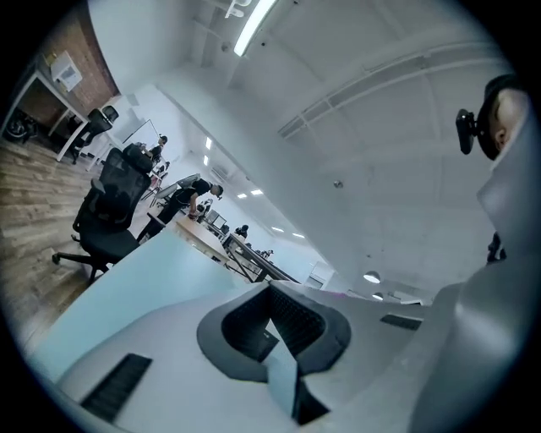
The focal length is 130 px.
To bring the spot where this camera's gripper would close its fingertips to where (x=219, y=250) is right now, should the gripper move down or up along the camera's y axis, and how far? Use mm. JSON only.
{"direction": "down", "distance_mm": 432}

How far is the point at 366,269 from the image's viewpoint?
161.40 inches

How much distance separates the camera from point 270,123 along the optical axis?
2.647 metres

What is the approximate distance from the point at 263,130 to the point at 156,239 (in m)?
2.938

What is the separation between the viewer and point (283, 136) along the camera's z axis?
2.824 m

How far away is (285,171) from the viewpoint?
2919 mm

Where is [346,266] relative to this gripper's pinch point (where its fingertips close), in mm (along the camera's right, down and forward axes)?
(2985, 2036, 4360)

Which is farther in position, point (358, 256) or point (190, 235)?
point (358, 256)

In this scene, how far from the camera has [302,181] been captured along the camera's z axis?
314.9 cm

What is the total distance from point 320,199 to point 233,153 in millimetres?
2516

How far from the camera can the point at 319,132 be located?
7.435 feet

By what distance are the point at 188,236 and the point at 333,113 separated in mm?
3005

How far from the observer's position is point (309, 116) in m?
2.039

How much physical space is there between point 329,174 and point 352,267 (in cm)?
391.8

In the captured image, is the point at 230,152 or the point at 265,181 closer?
the point at 230,152

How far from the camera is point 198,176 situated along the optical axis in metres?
1.982

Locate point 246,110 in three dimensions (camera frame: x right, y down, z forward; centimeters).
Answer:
(-55.9, -234.2, 235.4)

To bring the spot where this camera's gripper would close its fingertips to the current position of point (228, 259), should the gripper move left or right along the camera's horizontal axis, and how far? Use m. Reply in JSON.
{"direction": "left", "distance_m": 0.563}

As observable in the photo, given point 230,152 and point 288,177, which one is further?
point 288,177

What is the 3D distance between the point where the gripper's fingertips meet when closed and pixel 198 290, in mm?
589

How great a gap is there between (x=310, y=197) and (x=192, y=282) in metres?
3.236

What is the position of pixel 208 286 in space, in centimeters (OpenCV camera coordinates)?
(-33.6, 38.2, 58.7)

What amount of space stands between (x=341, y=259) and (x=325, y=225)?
1855mm

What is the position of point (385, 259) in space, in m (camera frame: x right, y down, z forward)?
(3.876, 1.508, 3.323)

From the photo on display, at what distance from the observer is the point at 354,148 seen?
207.5 centimetres

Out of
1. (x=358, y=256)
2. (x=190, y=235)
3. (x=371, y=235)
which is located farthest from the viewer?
(x=358, y=256)

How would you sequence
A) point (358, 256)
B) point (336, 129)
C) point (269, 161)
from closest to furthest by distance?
1. point (336, 129)
2. point (269, 161)
3. point (358, 256)
